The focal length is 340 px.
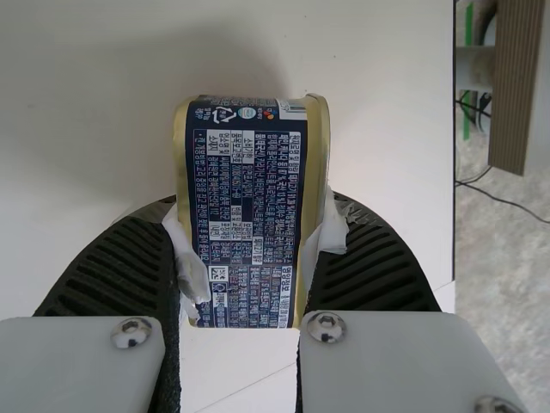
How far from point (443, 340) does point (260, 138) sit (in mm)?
71

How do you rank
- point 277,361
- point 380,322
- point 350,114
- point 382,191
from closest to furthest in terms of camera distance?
point 380,322 < point 350,114 < point 382,191 < point 277,361

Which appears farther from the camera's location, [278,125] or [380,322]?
[278,125]

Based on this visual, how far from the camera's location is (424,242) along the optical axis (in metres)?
0.237

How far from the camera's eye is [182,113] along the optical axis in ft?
0.337

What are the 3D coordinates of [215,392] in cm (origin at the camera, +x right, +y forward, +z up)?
(-4.1, 22.8, -12.7)

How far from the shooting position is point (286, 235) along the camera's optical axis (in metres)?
0.110

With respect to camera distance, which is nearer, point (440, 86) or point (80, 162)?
point (80, 162)

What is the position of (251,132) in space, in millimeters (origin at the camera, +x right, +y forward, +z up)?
(-7, 103, 22)

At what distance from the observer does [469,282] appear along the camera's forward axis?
4.103 ft

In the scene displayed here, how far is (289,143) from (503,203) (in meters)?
1.284

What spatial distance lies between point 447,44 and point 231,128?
14.0cm

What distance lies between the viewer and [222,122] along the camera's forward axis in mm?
102

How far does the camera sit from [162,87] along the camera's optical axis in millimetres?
139

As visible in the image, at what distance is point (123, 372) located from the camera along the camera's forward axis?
0.056 meters

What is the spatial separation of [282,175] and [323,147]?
16 millimetres

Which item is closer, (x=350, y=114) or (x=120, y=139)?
(x=120, y=139)

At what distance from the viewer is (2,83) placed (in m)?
0.120

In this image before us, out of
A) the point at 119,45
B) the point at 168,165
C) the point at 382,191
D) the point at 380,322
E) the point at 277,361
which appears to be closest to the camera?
the point at 380,322

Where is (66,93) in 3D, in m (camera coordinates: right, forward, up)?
(-0.080, 0.128, 0.043)

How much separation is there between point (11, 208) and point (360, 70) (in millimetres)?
168

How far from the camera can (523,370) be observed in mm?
1764

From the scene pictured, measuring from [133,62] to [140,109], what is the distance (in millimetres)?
18
